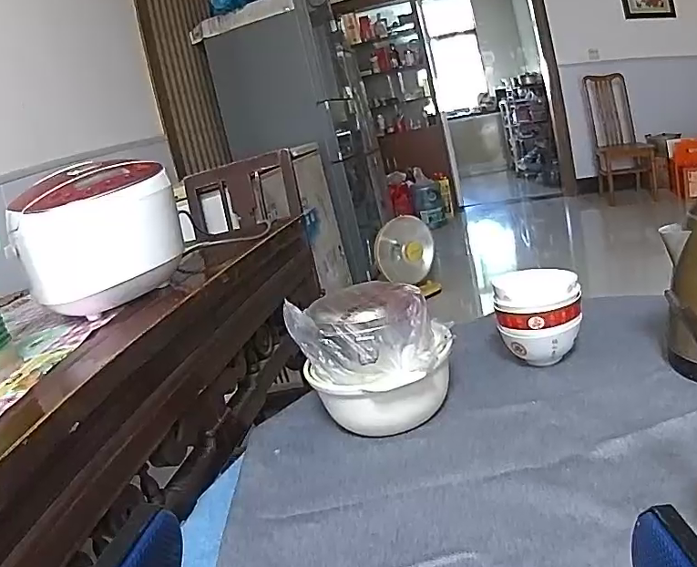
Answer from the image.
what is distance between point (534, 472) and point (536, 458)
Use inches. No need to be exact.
1
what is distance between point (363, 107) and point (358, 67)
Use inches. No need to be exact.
20
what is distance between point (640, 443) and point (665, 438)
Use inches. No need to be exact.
1
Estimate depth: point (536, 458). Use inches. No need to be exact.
21
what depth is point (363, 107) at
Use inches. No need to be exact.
164
